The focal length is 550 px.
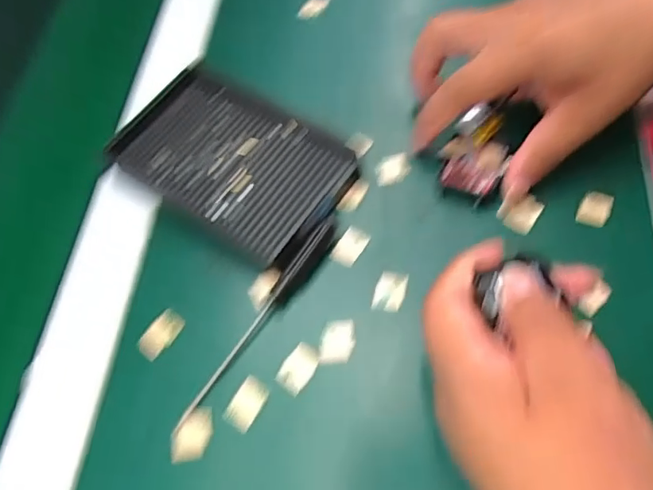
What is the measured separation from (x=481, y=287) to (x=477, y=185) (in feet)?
0.325

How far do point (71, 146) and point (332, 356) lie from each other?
33.47 inches

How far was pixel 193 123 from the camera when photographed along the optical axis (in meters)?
0.354

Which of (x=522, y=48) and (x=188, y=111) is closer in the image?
(x=522, y=48)

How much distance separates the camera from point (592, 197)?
12.39 inches

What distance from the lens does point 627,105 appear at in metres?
0.295

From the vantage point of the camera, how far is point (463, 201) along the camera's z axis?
32.4cm

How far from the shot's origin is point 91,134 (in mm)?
961

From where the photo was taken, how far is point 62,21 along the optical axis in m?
0.794

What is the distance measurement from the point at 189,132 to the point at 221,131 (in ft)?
0.069

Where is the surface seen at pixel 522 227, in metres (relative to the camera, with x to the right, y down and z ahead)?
(0.115, -0.010, 0.316)

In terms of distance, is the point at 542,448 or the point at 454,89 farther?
the point at 454,89

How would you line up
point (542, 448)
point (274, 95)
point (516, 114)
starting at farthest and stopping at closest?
point (274, 95) > point (516, 114) > point (542, 448)

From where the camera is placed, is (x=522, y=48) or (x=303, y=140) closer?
(x=522, y=48)

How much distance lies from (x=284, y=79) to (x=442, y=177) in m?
0.212

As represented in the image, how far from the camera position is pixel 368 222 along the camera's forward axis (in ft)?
1.069

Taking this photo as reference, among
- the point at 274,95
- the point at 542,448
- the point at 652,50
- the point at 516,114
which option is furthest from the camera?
the point at 274,95

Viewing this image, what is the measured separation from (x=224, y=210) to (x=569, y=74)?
8.09 inches

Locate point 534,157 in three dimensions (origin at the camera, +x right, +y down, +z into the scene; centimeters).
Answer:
(11.7, -4.9, 30.3)

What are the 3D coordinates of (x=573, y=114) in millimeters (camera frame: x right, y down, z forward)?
(136, -71, 296)

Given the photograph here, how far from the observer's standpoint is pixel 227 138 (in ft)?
1.134

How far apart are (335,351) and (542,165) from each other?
0.513 feet

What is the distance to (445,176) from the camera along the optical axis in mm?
322
